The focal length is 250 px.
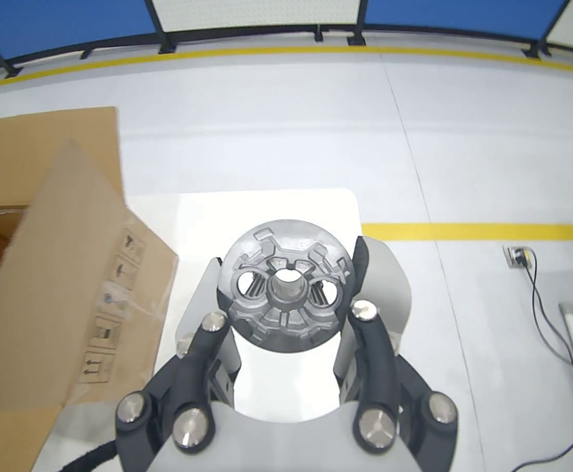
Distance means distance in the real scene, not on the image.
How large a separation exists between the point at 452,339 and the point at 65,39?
322.9cm

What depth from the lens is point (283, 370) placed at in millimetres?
372

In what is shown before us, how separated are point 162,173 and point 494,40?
276.3cm

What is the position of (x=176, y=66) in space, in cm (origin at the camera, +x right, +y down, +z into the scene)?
(-84.2, -127.2, 189.1)

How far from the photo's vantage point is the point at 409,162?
138.3cm

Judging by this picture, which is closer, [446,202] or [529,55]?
[446,202]

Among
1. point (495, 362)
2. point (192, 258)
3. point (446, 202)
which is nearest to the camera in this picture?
point (192, 258)

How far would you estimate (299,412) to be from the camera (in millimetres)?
345

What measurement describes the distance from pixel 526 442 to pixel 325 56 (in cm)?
246.4

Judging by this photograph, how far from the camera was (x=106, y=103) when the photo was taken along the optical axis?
1.720 m

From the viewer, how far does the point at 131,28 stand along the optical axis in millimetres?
1840

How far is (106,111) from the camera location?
1.051 ft

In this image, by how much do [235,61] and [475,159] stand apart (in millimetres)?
1813

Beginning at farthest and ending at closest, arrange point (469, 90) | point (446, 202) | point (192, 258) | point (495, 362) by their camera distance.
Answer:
point (469, 90), point (446, 202), point (495, 362), point (192, 258)

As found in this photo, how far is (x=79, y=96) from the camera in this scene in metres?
1.770

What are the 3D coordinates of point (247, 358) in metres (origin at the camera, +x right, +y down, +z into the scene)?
(-0.064, 0.195, 0.381)

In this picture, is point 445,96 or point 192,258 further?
point 445,96

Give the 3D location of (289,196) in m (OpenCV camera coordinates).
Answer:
(0.000, -0.072, 0.511)

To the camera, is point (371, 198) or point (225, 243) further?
point (371, 198)

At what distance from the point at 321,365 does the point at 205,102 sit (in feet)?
5.895

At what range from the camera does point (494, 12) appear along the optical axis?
5.365 ft

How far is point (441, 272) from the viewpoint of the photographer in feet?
3.480

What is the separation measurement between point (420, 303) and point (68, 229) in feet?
3.662
